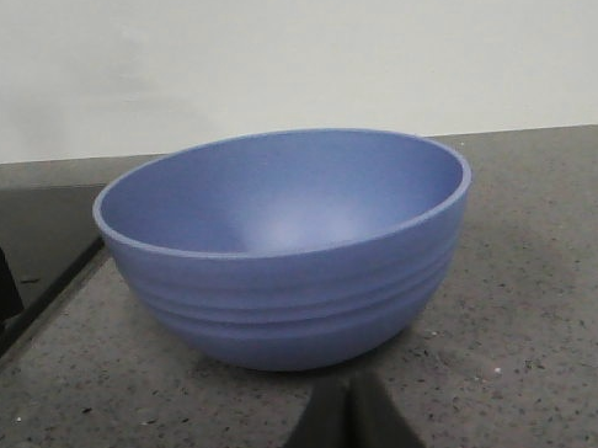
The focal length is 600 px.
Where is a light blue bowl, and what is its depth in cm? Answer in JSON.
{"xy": [281, 239], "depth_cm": 31.9}
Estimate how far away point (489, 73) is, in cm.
55.0
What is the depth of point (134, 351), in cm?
27.2
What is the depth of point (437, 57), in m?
0.545
